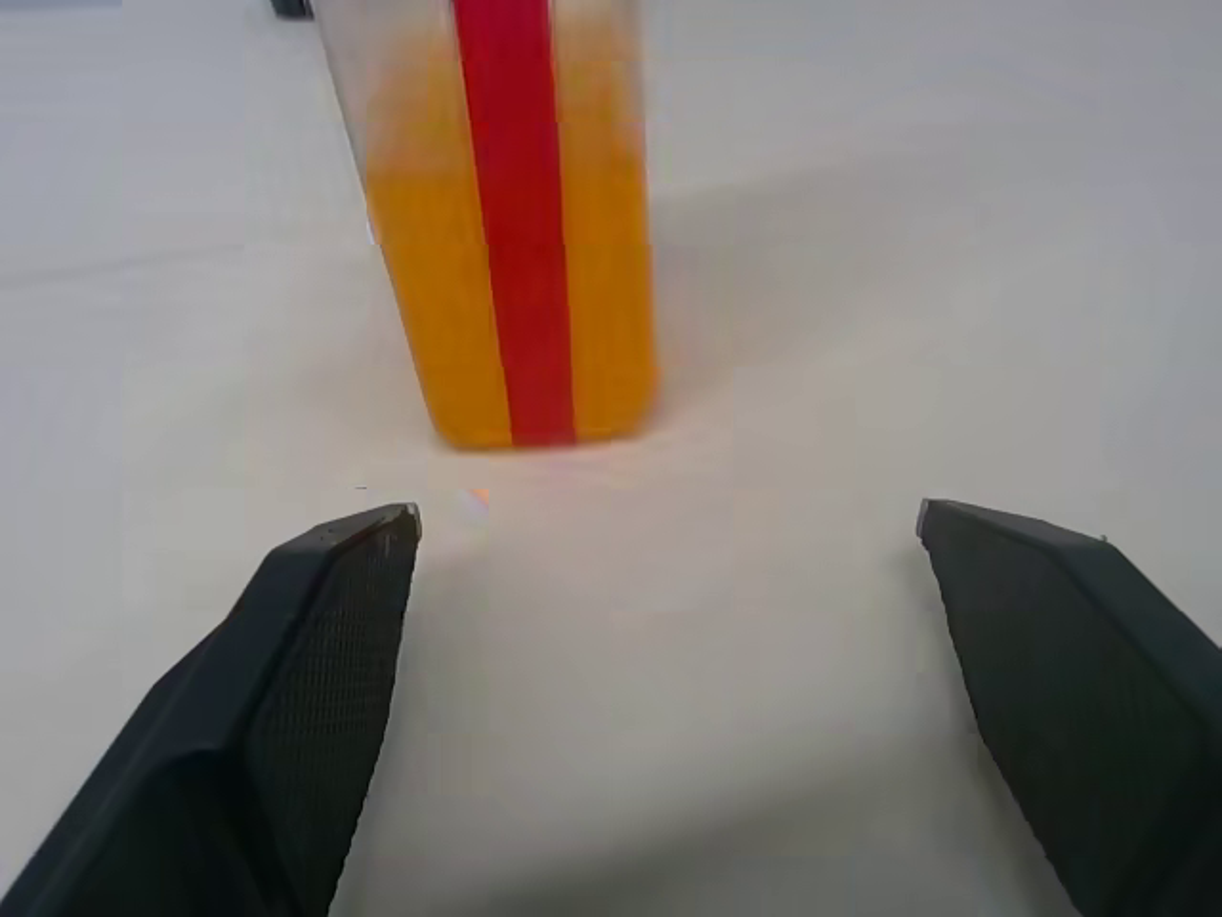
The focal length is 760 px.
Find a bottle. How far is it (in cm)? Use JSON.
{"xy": [506, 213], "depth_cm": 10.8}
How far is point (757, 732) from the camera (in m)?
0.096
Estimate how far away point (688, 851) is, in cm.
8.5
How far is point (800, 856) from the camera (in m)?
0.084
